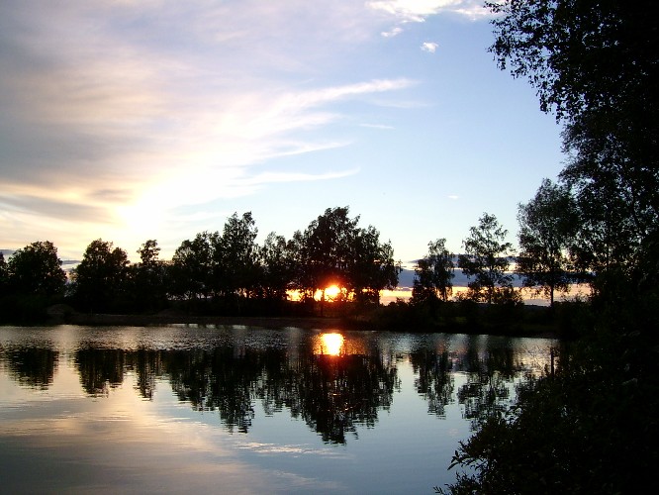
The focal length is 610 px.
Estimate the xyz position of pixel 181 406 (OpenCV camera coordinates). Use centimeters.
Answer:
(-581, 624, 2412)

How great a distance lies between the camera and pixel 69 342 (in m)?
57.7

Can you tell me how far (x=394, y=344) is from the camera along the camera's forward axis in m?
63.5

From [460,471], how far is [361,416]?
7.92 m

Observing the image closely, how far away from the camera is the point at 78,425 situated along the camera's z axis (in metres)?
20.0

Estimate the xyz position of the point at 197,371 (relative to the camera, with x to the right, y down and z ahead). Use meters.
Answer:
(-7.70, 7.24, 35.78)

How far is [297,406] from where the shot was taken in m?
24.5

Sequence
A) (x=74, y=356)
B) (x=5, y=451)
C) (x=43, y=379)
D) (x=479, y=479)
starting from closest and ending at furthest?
(x=479, y=479)
(x=5, y=451)
(x=43, y=379)
(x=74, y=356)

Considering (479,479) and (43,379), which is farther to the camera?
(43,379)

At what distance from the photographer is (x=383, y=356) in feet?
158

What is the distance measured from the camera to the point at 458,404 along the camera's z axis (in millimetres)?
25969

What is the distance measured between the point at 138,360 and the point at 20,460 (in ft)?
86.9

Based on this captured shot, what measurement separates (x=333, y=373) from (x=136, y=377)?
1103 centimetres

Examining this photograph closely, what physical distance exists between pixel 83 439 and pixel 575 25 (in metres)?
18.3

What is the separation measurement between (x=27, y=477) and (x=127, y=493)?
2.77 meters

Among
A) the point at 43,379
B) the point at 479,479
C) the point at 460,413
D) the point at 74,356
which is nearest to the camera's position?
the point at 479,479

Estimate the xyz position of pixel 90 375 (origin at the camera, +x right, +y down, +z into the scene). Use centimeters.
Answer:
(-1283, 688, 3297)

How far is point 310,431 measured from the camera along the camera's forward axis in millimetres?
19891

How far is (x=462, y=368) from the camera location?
39.9m

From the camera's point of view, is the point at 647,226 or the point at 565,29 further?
the point at 647,226

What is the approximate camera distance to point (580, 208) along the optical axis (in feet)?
124

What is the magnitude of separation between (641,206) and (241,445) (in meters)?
13.0

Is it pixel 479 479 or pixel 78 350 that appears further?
pixel 78 350
